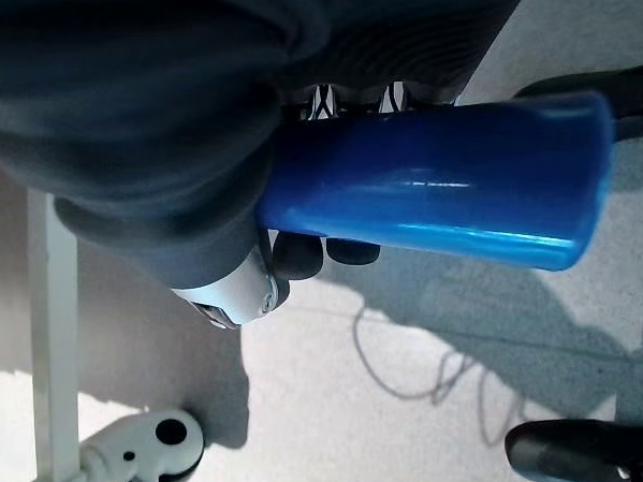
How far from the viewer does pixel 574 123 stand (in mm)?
68

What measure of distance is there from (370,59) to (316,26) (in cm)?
2.6

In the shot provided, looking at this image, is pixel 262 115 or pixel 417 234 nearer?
pixel 262 115

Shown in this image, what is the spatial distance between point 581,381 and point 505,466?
0.425ft

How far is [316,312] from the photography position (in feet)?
1.406

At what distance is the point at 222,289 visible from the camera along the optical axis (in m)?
0.093

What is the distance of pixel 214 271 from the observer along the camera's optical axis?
0.273 ft

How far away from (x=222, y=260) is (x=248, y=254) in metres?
0.010

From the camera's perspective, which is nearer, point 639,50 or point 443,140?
point 443,140

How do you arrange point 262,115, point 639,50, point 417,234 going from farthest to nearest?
point 639,50
point 417,234
point 262,115

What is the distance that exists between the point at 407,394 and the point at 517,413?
0.122 m

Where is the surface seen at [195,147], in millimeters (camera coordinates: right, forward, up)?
(-20, 55, 15)

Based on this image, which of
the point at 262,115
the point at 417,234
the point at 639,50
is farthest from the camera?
the point at 639,50

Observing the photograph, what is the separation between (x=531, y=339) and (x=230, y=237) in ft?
1.346

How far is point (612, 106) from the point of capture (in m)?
0.338

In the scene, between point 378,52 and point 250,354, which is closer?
point 378,52

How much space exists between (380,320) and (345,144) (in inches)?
13.95

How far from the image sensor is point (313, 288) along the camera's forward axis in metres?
0.429

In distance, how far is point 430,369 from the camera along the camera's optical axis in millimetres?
400

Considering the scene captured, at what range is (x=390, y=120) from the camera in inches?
3.36

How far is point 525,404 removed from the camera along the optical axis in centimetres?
38.0

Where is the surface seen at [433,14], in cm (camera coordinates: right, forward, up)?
(2.2, 7.1, 4.5)

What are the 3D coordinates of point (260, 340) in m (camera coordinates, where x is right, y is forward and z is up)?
(-0.082, 0.441, -0.133)
